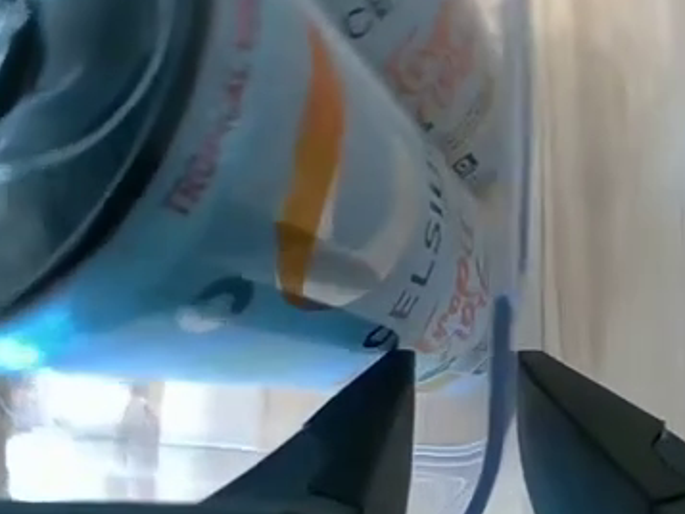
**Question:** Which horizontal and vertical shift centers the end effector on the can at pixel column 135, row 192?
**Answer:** 36 millimetres left / 42 millimetres up

